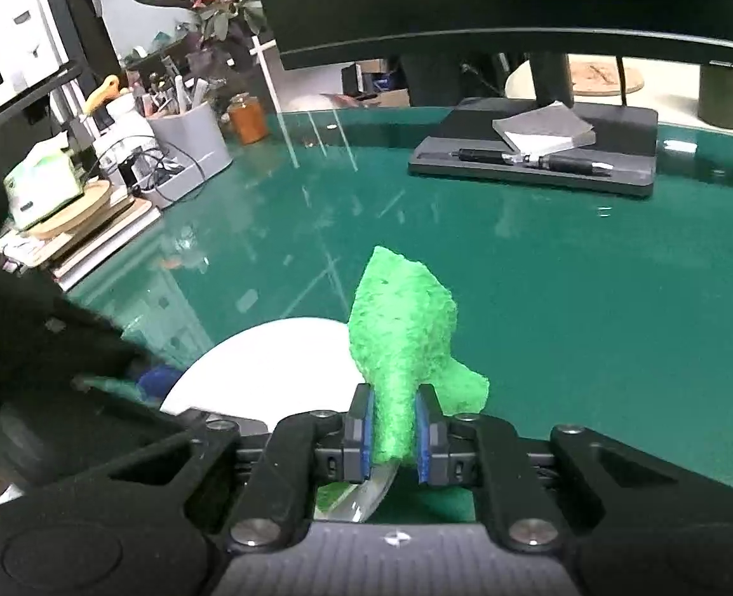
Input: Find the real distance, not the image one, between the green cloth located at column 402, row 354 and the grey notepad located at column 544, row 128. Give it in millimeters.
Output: 356 mm.
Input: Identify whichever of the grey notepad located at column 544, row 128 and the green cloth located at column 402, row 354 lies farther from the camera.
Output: The grey notepad.
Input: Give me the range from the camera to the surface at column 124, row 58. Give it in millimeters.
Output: 1067 mm.
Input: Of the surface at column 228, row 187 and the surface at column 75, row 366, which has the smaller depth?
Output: The surface at column 75, row 366.
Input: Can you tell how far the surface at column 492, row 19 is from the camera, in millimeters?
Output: 332 mm.
